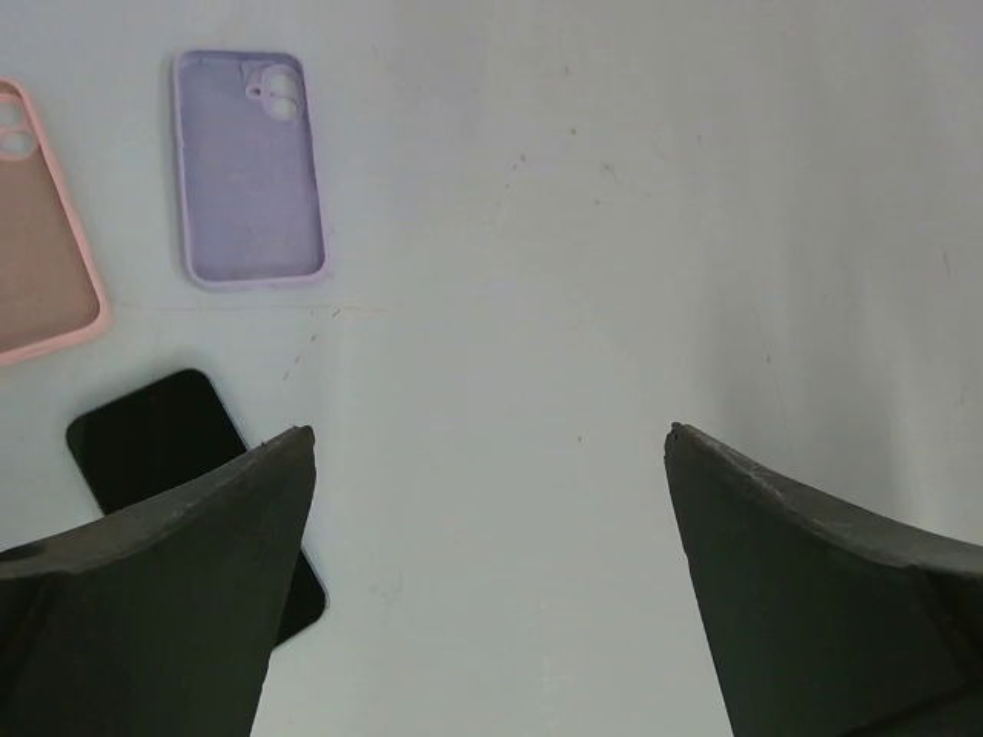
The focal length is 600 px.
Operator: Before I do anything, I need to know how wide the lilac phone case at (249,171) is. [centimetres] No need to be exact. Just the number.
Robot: 8
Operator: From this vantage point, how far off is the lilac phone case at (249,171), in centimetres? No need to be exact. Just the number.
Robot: 35
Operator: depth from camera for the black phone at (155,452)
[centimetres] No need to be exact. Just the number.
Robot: 30
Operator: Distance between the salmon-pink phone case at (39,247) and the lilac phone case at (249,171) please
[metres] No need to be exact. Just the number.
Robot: 0.12
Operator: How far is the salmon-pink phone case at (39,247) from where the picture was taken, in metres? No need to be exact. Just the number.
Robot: 0.31
